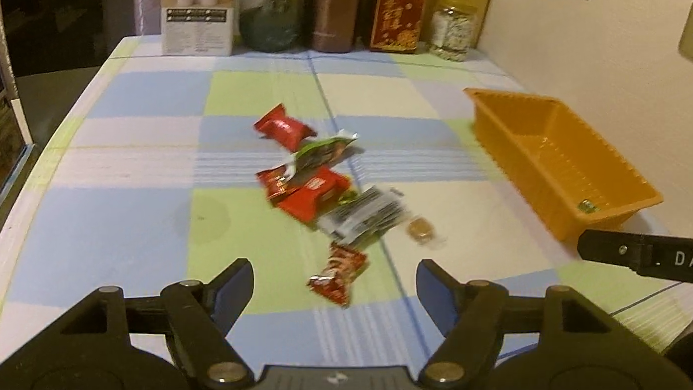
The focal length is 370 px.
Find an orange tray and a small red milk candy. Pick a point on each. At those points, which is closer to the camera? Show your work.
Orange tray: pixel (560, 164), depth ≈ 50.1 cm
Small red milk candy: pixel (325, 187), depth ≈ 35.4 cm
Compare the depths: 35.4 < 50.1
Closer: small red milk candy
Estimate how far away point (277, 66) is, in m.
0.624
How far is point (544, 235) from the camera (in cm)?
37.4
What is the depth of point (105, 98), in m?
0.475
